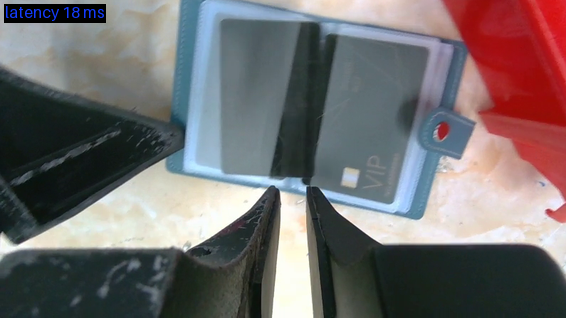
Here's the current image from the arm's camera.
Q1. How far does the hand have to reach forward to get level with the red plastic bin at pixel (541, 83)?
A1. 1.2 centimetres

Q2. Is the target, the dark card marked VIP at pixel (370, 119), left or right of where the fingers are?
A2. right

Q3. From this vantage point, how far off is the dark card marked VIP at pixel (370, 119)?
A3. 16.6 centimetres

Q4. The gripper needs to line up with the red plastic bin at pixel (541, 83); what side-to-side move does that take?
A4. 9.4 centimetres to the right

